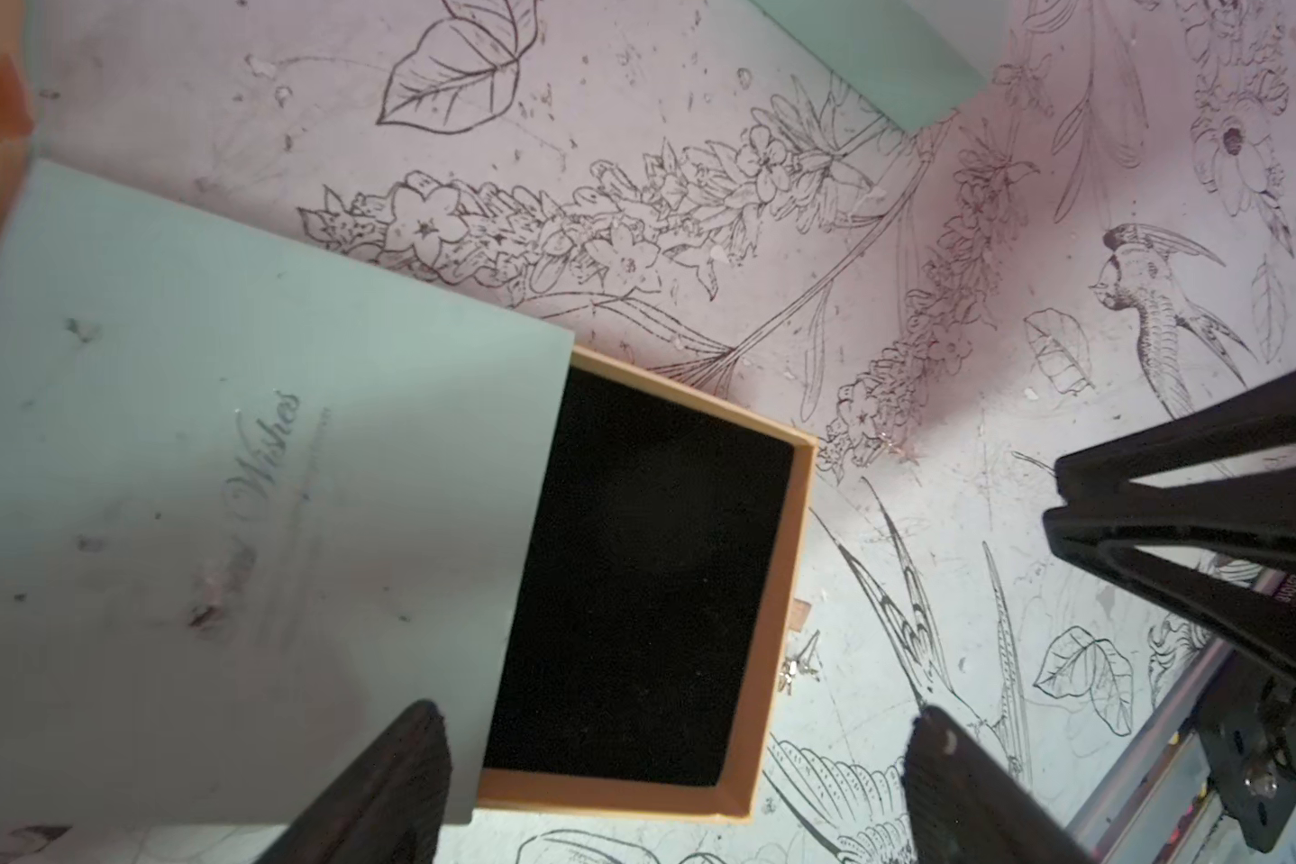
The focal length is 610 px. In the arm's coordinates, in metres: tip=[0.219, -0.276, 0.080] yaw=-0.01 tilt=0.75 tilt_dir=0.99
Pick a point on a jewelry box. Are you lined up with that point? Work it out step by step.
Jewelry box: at (198, 501)
Where the gripper would land if it went straight down: (584, 661)
Offset right in the image: about -0.071 m
Offset up in the image: about 0.035 m
Image right, in the arm's axes = (cos(yaw), sin(yaw)) = (cos(-0.01), sin(-0.01)) = (1.000, -0.010)
Image up, in the arm's axes = (-sin(yaw), cos(yaw)) = (0.010, 1.000)
Move = offset right * image right + offset up * image up = -0.071 * (1.000, -0.010) + 0.035 * (0.010, 1.000) = (-0.071, 0.036) m
Goal = tip + move = (0.219, -0.276) + (-0.071, 0.036) = (0.148, -0.240) m
Length of the move = sqrt((-0.071)^2 + 0.036^2) = 0.080 m
Lined up (within 0.02 m)? 0.080 >= 0.02, so no
